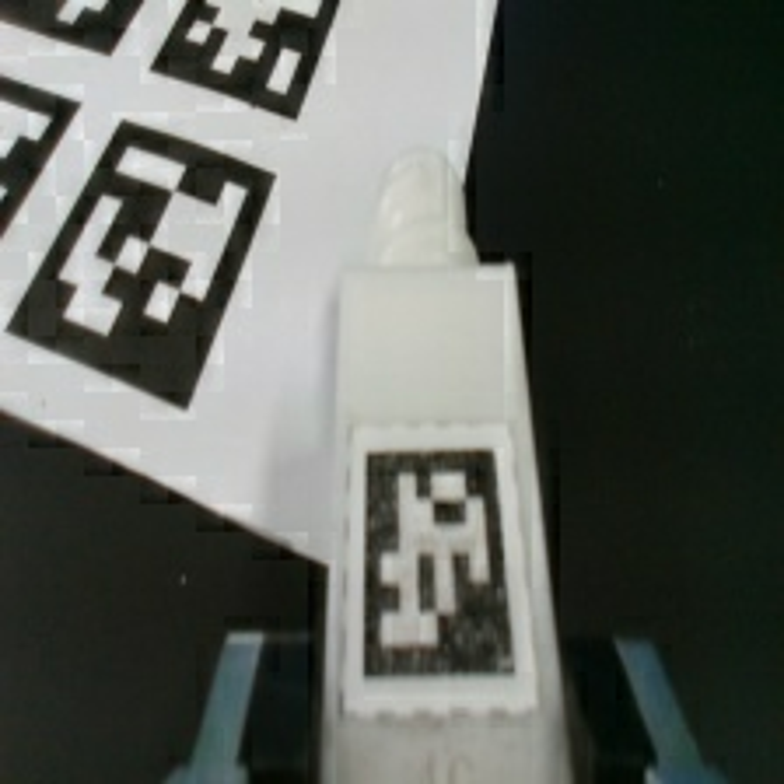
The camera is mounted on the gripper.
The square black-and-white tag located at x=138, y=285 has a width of 46 mm.
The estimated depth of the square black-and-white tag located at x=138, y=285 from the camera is 136 mm.
